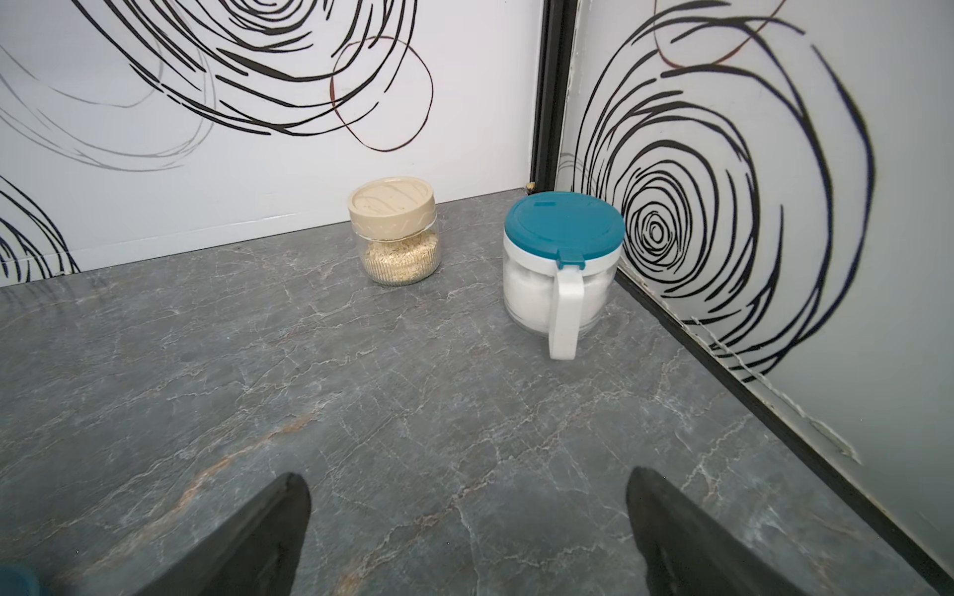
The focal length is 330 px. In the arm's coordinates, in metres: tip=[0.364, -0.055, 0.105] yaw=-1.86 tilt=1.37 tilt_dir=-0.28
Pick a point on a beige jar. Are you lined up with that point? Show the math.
Beige jar: at (394, 231)
Spot straight below the gripper: (477, 589)
Offset right in the picture ≈ -0.060 m
Offset up in the picture ≈ 0.212 m
Picture right, in the arm's axes = (cos(yaw), sin(yaw)) = (cos(-1.86), sin(-1.86)) = (-0.285, -0.958)
Picture up, in the arm's axes = (-sin(yaw), cos(yaw)) = (0.958, -0.285)
Move = offset right * picture right + offset up * picture up = -0.060 * (-0.285, -0.958) + 0.212 * (0.958, -0.285) = (0.220, -0.003) m
New position = tip + move = (0.364, -0.055) + (0.220, -0.003) = (0.584, -0.058) m
Length of the move = sqrt(0.220^2 + (-0.003)^2) = 0.220 m
Lined up (within 0.02 m)? 0.220 >= 0.02, so no
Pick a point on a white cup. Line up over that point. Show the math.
White cup: at (561, 257)
Spot straight below the gripper: (477, 589)
Offset right in the picture ≈ 0.060 m
Offset up in the picture ≈ 0.131 m
Picture right, in the arm's axes = (cos(yaw), sin(yaw)) = (cos(-1.86), sin(-1.86)) = (-0.285, -0.958)
Picture up, in the arm's axes = (-sin(yaw), cos(yaw)) = (0.958, -0.285)
Move = offset right * picture right + offset up * picture up = 0.060 * (-0.285, -0.958) + 0.131 * (0.958, -0.285) = (0.108, -0.095) m
New position = tip + move = (0.364, -0.055) + (0.108, -0.095) = (0.472, -0.150) m
Length of the move = sqrt(0.108^2 + (-0.095)^2) = 0.144 m
Lined up before moving (within 0.02 m)? 0.144 >= 0.02, so no
